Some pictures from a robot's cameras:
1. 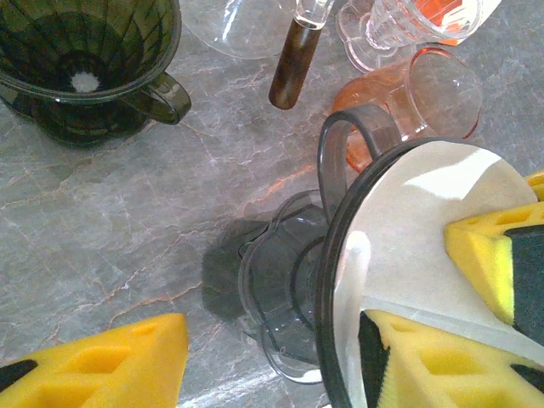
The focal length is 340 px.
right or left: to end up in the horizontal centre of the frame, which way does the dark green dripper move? Right
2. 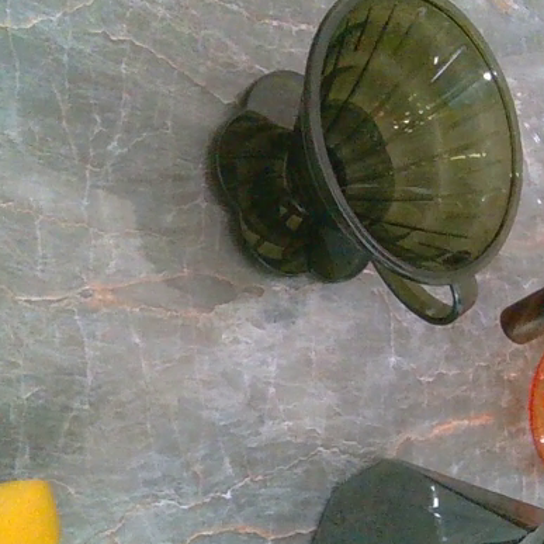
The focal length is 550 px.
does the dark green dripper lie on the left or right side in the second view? Right
